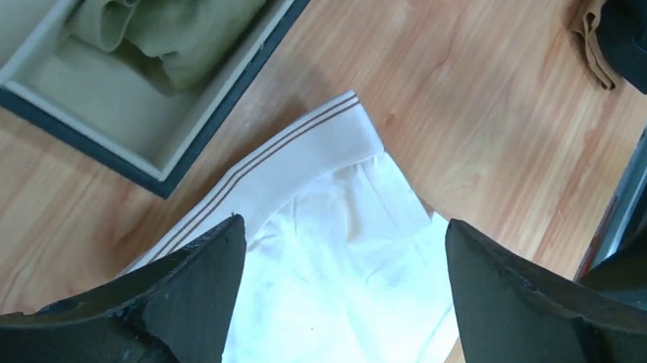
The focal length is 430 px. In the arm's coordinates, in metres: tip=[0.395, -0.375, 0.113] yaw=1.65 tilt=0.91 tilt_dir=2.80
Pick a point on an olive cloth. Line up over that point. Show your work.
Olive cloth: pixel (181, 30)
Spot straight below the gripper: (271, 197)
Offset right in the image: about -0.049 m
Offset up in the image: about 0.071 m
Image right, in the arm's axes = (cos(yaw), sin(yaw)) = (cos(1.65), sin(1.65)) = (-0.079, 0.997)
Image up, in the arm's axes = (-sin(yaw), cos(yaw)) = (-0.997, -0.079)
Move = offset right * image right + offset up * image up = -0.049 * (-0.079, 0.997) + 0.071 * (-0.997, -0.079) = (-0.067, -0.054) m
Target = tip + move = (0.395, -0.375) + (-0.067, -0.054) = (0.328, -0.429) m
Length of the move = sqrt((-0.067)^2 + (-0.054)^2) = 0.086 m
Lined up already (within 0.02 m)? 0.086 >= 0.02, so no
